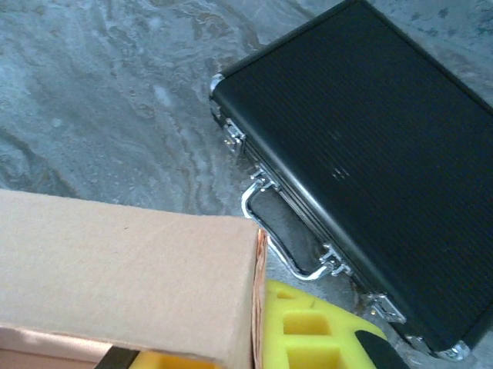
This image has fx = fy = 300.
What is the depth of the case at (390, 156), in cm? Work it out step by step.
True size ≈ 24.2 cm
Endpoints: (292, 272), (457, 80)
Size in the image = √((457 − 292)² + (272 − 80)²) = 253 px
Distance from the camera = focal length × true size / size in the image = 300 × 24.2 / 253 = 28.7 cm
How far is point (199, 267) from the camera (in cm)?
6.8
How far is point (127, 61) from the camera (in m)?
0.351
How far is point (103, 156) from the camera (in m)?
0.307
